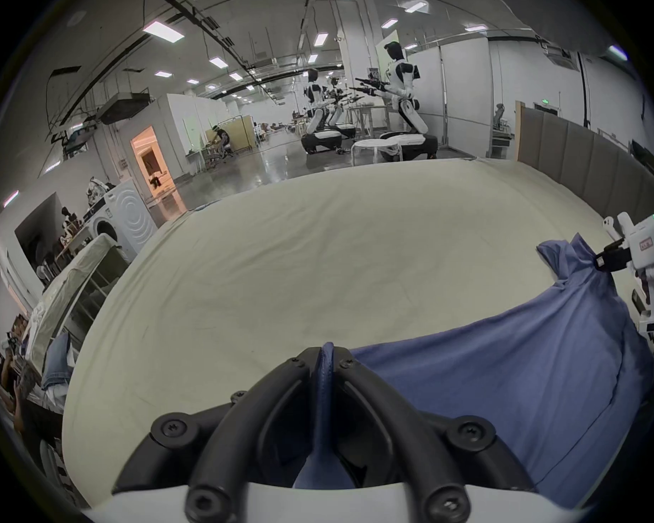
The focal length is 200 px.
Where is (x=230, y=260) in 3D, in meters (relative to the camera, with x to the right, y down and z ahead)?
(-0.205, -0.001, 0.398)

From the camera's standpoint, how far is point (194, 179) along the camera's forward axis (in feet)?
16.033

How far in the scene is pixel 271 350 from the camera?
0.762ft

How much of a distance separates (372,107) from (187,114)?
20.423 ft

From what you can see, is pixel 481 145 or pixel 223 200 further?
pixel 481 145

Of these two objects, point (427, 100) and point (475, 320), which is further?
point (427, 100)

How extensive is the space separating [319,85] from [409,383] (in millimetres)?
3845

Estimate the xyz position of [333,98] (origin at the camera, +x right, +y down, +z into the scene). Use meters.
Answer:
(0.111, -2.794, 2.736)

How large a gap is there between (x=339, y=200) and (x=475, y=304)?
413mm

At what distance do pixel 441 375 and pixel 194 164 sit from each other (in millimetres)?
7485

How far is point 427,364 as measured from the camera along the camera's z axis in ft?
0.548

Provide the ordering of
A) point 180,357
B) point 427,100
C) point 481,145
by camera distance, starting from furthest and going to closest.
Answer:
1. point 427,100
2. point 481,145
3. point 180,357

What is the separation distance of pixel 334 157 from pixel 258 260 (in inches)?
120.63

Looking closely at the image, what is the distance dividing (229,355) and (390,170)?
75.3cm

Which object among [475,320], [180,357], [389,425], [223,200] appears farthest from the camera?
[223,200]

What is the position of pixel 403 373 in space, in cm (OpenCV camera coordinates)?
(7.4, 10.7, 16.6)

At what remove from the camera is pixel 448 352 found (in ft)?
0.558

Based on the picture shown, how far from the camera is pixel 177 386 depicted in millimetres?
196

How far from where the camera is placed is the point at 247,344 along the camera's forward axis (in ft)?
0.798

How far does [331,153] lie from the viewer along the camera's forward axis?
325.4 cm

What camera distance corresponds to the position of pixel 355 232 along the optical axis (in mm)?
398

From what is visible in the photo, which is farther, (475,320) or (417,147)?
(417,147)

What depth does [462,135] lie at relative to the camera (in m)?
2.155
